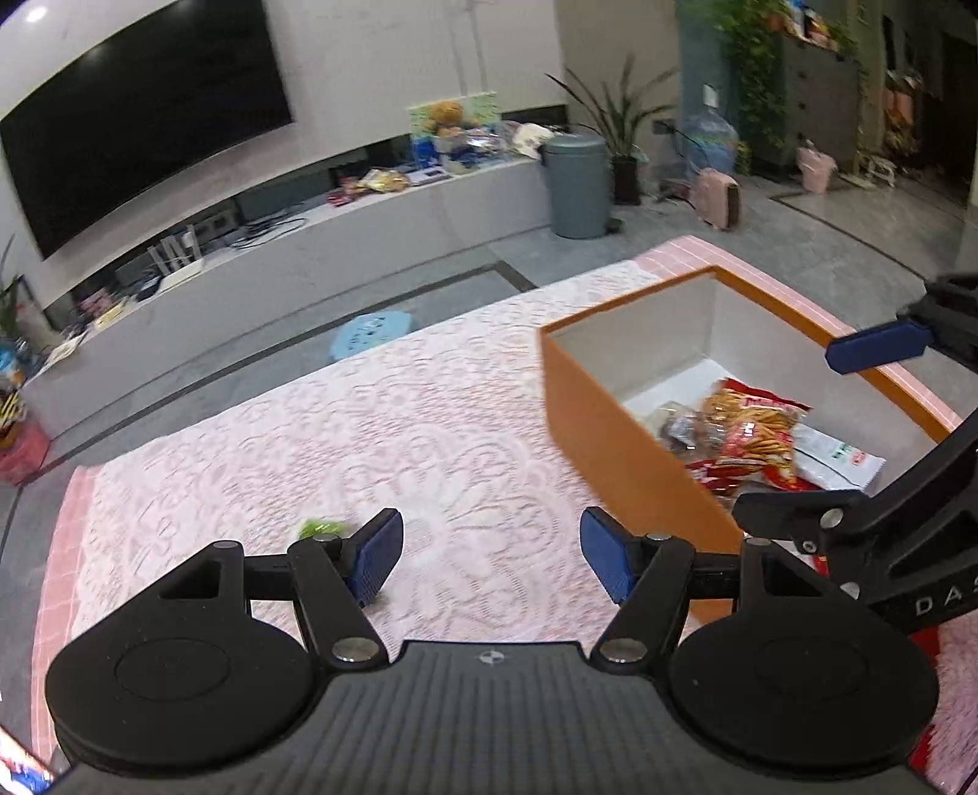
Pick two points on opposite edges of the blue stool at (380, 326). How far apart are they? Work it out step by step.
Real size ≈ 21.8 cm
Endpoints: (331, 345), (410, 315)
Size in pixels = √((410 − 331)² + (345 − 315)²) = 85 px
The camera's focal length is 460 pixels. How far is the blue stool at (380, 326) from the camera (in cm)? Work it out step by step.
Distance = focal length × real size / size in pixels = 460 × 21.8 / 85 = 118.0 cm
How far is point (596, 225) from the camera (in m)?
1.681
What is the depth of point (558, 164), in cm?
152.6
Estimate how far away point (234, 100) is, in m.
1.166
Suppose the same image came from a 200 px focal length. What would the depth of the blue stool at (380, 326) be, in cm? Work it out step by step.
Distance = focal length × real size / size in pixels = 200 × 21.8 / 85 = 51.3 cm
